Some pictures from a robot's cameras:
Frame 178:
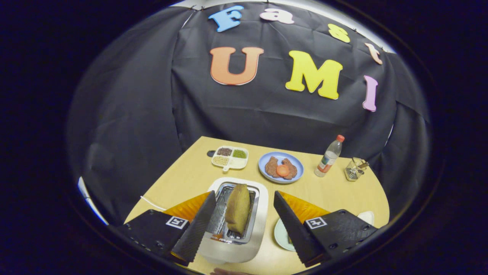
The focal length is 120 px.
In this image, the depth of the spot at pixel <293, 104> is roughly 68.2 cm.
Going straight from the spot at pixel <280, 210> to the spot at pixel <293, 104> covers 70.3 cm.
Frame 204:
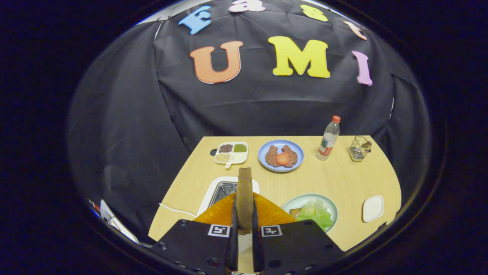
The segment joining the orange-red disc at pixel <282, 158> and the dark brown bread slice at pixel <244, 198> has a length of 42.7 cm.
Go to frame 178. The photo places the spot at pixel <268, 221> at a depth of 28.6 cm.
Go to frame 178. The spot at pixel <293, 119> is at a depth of 71.7 cm.
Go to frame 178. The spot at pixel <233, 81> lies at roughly 63.5 cm from the camera.
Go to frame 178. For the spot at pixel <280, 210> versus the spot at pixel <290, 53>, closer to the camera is the spot at pixel <280, 210>.
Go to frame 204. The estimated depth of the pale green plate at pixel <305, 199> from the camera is 32.8 cm.
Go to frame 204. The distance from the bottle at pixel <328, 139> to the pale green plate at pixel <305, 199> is 27.9 cm.
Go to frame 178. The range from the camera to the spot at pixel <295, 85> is 62.1 cm.
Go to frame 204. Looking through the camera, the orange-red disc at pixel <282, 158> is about 50.6 cm away.
